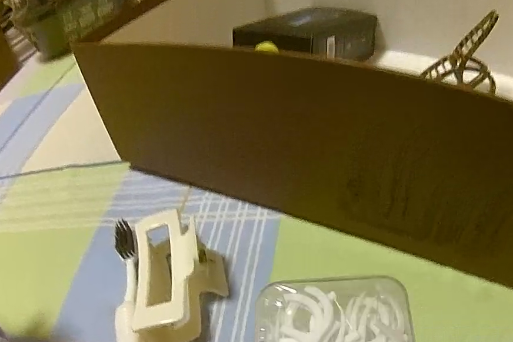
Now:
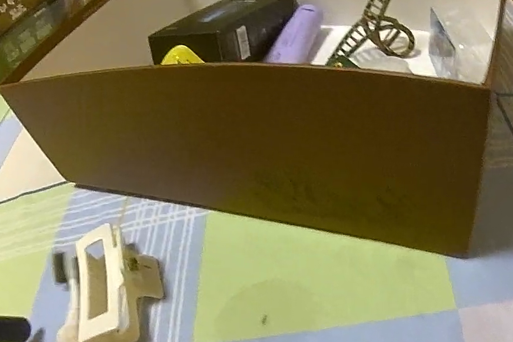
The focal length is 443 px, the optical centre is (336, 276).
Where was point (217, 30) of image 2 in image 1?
[310, 35]
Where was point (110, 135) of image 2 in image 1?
[195, 117]
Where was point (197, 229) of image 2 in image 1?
[270, 231]
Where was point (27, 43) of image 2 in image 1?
[86, 17]
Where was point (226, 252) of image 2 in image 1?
[302, 259]
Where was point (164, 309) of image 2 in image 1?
[228, 309]
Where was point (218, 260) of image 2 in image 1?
[292, 266]
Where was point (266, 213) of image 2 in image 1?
[349, 226]
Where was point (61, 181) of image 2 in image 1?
[114, 160]
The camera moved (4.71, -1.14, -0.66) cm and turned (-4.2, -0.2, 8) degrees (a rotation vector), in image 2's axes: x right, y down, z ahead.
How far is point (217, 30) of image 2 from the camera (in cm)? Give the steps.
In image 1: (310, 35)
Lens distortion: too large to triangulate
Estimated depth ≈ 29.9 cm
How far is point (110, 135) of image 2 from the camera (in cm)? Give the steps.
In image 1: (195, 117)
Lens distortion: too large to triangulate
Estimated depth ≈ 25.2 cm
